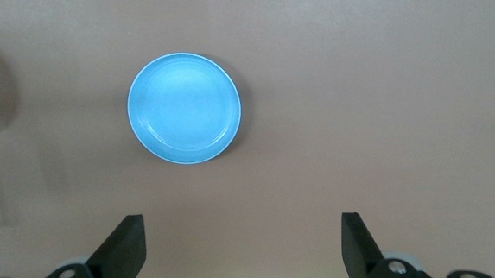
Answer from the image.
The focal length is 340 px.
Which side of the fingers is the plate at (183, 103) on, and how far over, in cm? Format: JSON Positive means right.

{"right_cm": -12.9}

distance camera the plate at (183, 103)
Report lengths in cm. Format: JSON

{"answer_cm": 58.9}

